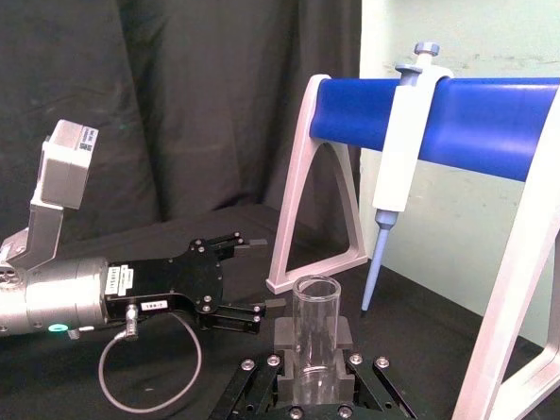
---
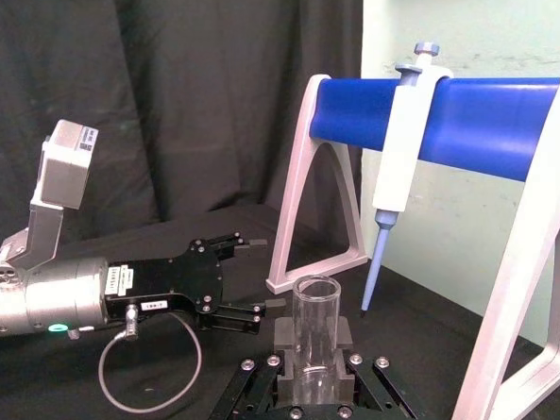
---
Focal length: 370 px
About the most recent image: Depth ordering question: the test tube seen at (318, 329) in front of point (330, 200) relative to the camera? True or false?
true

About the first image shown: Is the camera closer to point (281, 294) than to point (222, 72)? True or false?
true

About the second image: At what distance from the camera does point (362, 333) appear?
roughly 0.425 meters

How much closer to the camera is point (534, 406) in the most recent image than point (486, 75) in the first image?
0.326 meters

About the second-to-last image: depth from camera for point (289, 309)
roughly 0.466 meters

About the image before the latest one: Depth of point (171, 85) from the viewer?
roughly 0.687 meters

